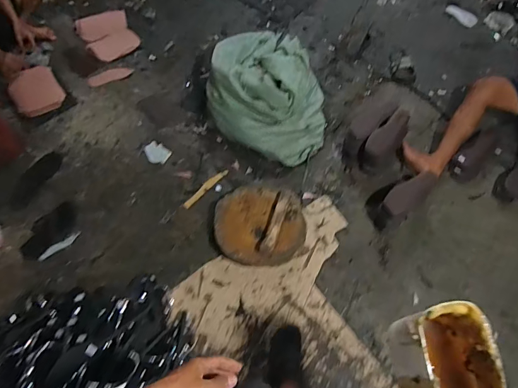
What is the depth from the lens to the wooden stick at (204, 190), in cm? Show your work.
Edge pixels: (183, 207), (226, 169)
Physical size parallel to the image plane: about 25.2 cm
Size in the image = sqrt((226 - 183)^2 + (207 - 169)^2) = 57 px
Focal length: about 360 px
Depth = focal length * physical size / size in the image = 360 * 25.2 / 57 = 159.2 cm
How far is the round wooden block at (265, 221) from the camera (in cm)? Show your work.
Edge pixels: (212, 226), (306, 226)
Physical size parallel to the image plane: about 37.8 cm
Size in the image = 306 - 212 = 94 px
Depth = focal length * physical size / size in the image = 360 * 37.8 / 94 = 144.8 cm
